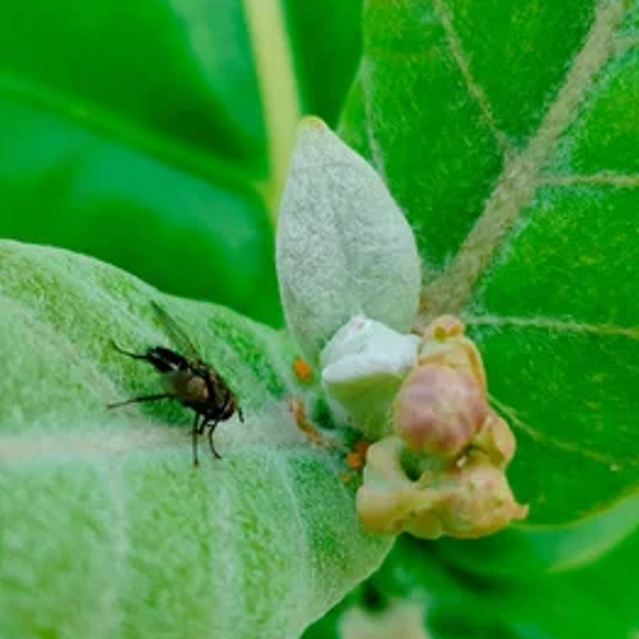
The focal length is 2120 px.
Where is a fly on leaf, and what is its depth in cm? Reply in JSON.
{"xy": [186, 381], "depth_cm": 13.1}
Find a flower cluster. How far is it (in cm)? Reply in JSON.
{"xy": [442, 449], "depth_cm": 12.3}
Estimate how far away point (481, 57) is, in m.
0.15
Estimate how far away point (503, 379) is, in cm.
16.2
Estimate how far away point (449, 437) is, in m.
0.12
